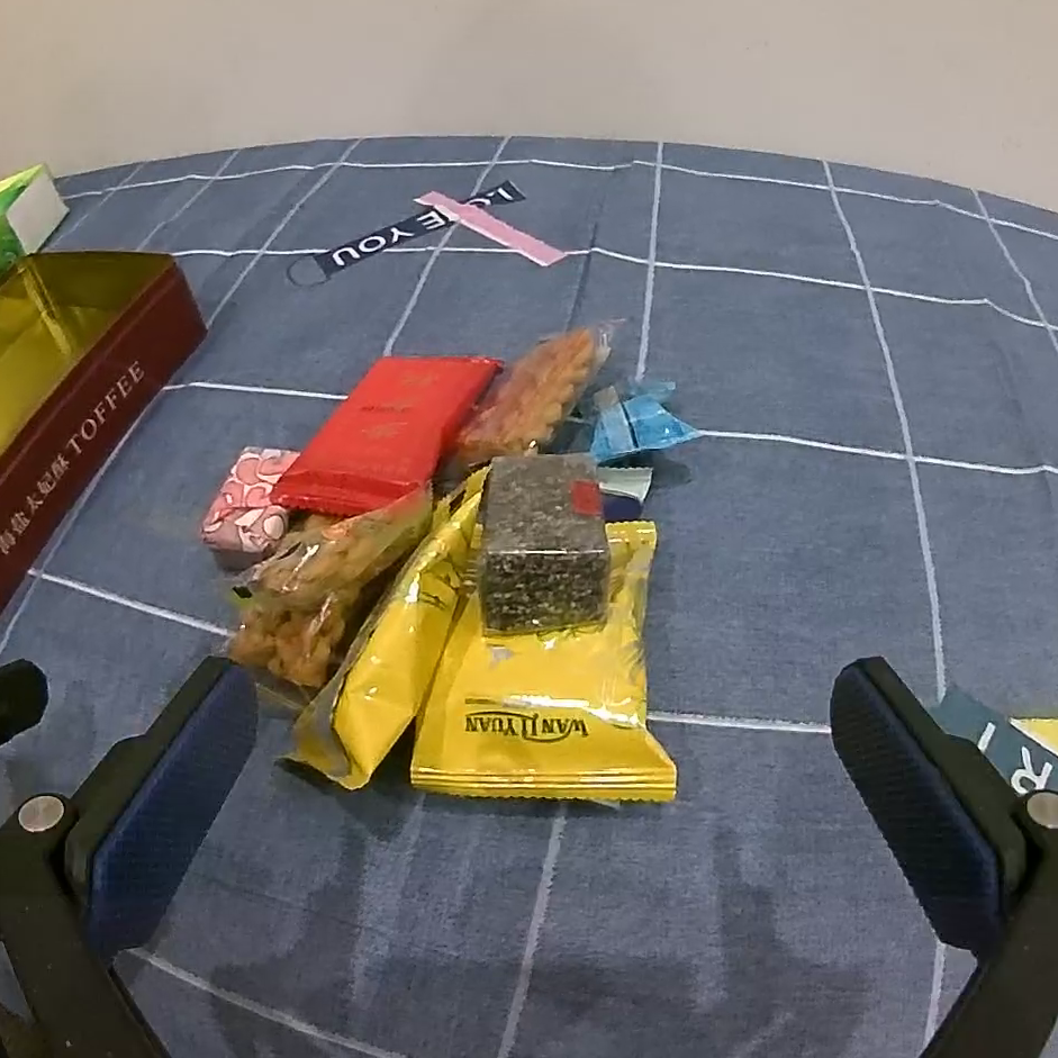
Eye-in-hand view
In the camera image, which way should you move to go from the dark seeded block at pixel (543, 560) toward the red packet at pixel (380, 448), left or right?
Left

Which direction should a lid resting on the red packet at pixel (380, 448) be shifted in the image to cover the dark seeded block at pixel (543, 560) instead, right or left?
Right

